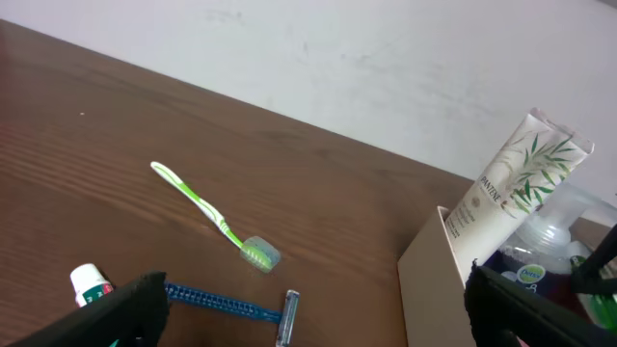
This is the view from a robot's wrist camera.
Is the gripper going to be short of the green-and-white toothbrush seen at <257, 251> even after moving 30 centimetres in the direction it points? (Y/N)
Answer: N
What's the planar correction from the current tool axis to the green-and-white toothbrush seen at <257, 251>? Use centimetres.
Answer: left by 5.0 centimetres; down by 12.4 centimetres
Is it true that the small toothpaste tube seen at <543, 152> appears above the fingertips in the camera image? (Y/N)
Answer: Y
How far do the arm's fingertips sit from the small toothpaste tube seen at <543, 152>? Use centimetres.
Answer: 22.7 centimetres
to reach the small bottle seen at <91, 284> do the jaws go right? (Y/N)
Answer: N
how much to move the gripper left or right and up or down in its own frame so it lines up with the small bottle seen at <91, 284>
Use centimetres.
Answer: left by 15.3 centimetres; down by 9.3 centimetres
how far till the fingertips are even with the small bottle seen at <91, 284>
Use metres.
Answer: 0.089 metres
